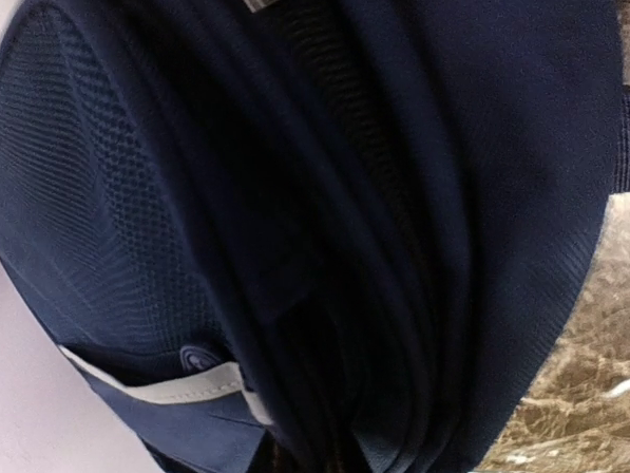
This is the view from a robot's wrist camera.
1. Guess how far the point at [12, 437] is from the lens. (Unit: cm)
Approx. 23.6cm.
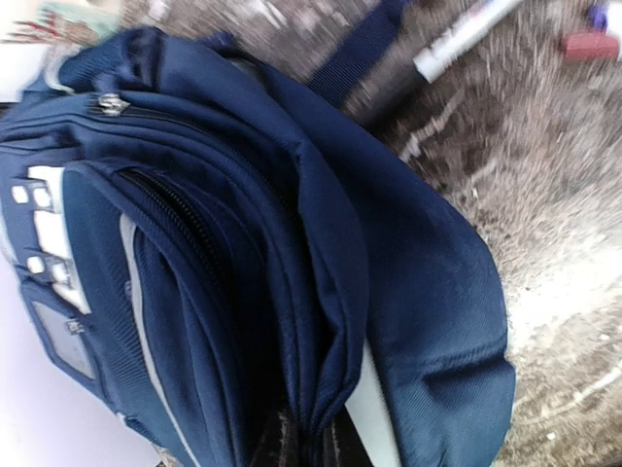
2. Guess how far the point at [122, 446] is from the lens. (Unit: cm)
Approx. 40.8cm.
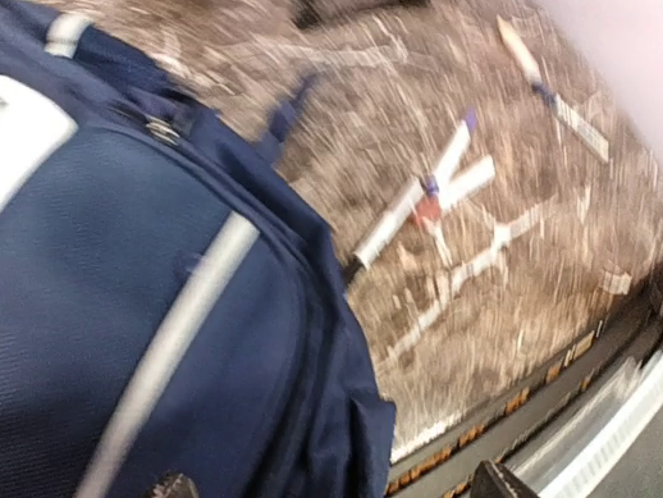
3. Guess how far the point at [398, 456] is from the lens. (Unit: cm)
Approx. 26.5cm.
